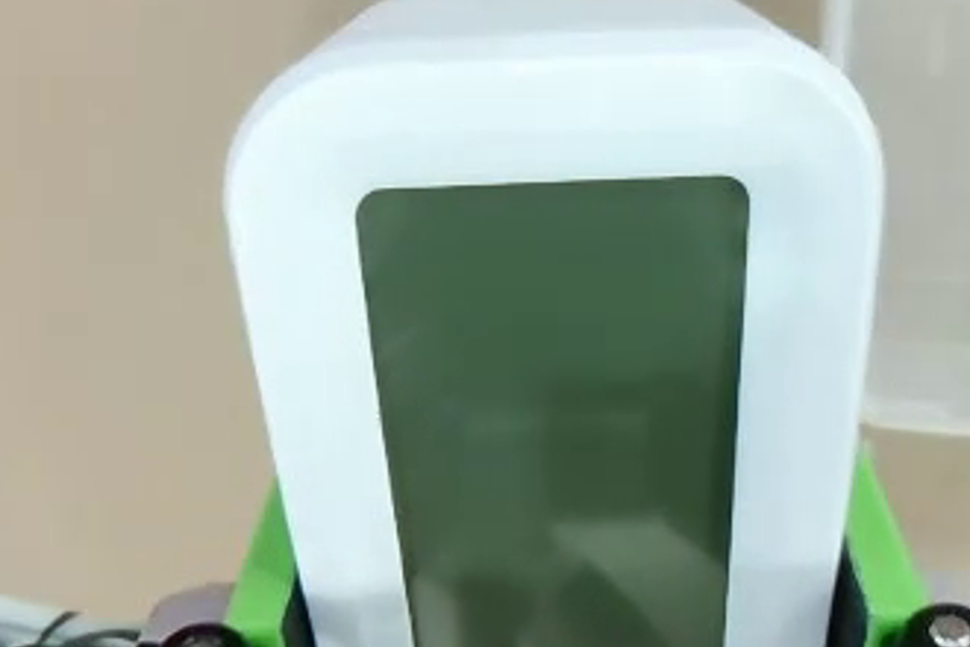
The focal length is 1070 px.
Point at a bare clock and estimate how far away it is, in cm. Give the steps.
Pixel: (551, 348)
Edges: (267, 425), (855, 411)
Span in pixels = sqrt((855 - 267)^2 + (425 - 411)^2) = 588 px
Physical span ≈ 6.1 cm
Distance = focal length * physical span / span in pixels = 1070 * 6.1 / 588 = 11.1 cm
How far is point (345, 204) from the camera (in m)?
0.098
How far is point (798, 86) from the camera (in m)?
0.095
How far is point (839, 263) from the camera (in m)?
0.101
